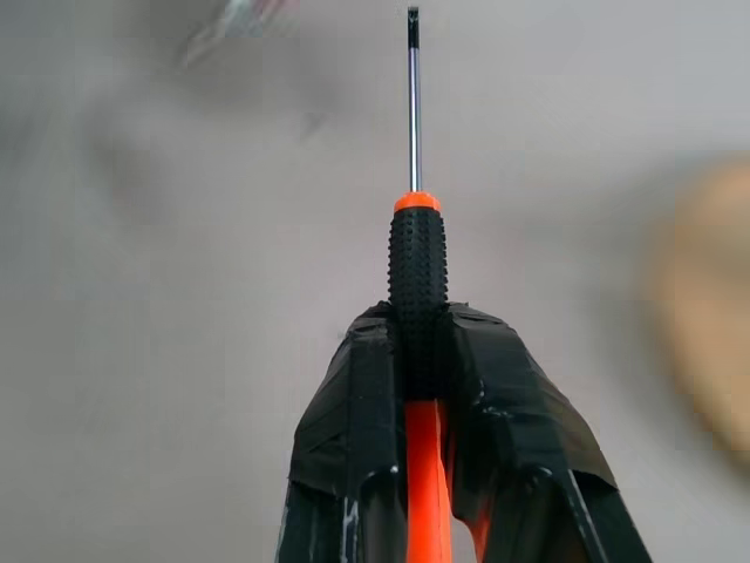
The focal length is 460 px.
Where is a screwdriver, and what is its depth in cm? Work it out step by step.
Pixel: (417, 269)
Opposite edges: (389, 285), (445, 284)
Size in pixels = √((445 − 389)² + (285 − 284)²) = 56 px
Actual size ≈ 1.2 cm
Depth = focal length × actual size / size in pixels = 460 × 1.2 / 56 = 9.9 cm
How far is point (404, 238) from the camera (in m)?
0.097
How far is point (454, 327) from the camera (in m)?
0.077
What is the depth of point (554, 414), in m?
0.062
